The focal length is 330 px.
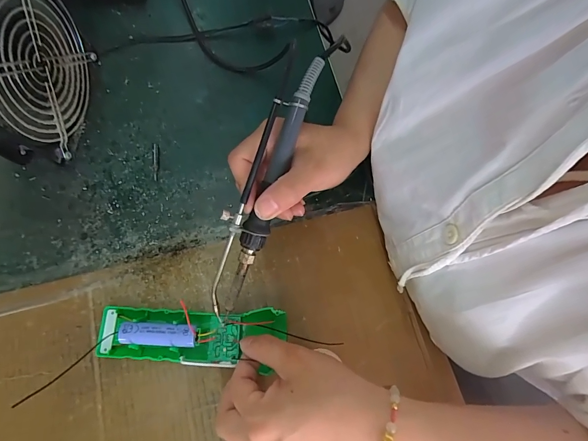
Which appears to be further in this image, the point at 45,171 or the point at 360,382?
the point at 45,171

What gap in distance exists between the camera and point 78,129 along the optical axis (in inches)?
13.01

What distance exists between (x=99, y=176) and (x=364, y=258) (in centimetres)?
27.8

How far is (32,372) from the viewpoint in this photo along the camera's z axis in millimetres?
272

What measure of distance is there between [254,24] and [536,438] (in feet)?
1.430

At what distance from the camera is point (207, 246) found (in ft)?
1.044

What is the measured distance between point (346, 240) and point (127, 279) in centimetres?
21.1

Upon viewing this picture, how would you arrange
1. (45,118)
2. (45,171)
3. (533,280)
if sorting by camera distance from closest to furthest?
(533,280), (45,118), (45,171)

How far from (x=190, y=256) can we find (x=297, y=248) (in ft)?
0.342

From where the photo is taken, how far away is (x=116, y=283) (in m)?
0.299

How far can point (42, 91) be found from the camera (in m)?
0.271

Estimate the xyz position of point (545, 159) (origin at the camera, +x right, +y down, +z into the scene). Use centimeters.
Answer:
(12.7, -3.1, 17.7)

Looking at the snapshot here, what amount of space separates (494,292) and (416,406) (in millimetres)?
84

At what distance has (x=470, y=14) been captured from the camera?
0.619ft

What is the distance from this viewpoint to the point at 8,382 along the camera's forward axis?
267 mm

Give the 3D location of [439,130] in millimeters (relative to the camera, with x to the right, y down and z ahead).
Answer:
(97, -61, 230)

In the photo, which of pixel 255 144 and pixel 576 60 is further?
pixel 255 144

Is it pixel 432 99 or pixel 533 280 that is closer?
pixel 533 280

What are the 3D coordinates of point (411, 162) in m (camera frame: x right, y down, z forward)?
(0.085, -0.043, 0.248)

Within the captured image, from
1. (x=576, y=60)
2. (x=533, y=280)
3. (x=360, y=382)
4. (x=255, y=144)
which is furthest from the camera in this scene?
(x=255, y=144)

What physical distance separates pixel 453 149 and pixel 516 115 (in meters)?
0.039

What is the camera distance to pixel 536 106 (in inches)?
6.85

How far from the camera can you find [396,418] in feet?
0.655
